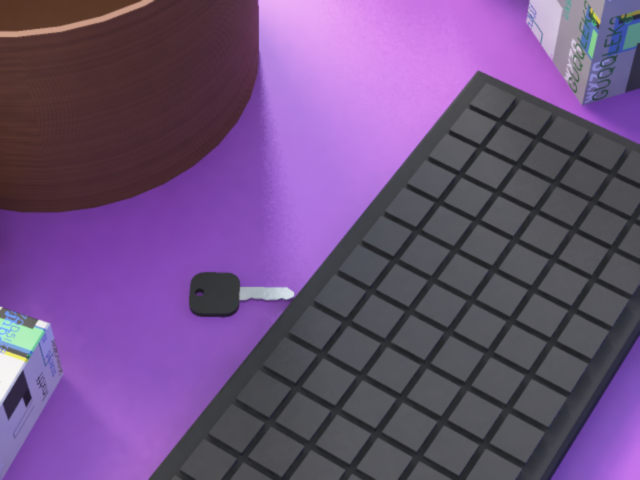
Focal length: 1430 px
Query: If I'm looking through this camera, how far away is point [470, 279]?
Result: 24.0 inches
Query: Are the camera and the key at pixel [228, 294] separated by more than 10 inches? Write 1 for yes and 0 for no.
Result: 1
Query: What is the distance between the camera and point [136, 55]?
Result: 23.2 inches
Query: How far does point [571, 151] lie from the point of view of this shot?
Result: 25.7 inches
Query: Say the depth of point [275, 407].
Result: 22.5 inches
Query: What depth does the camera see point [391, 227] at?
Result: 24.7 inches
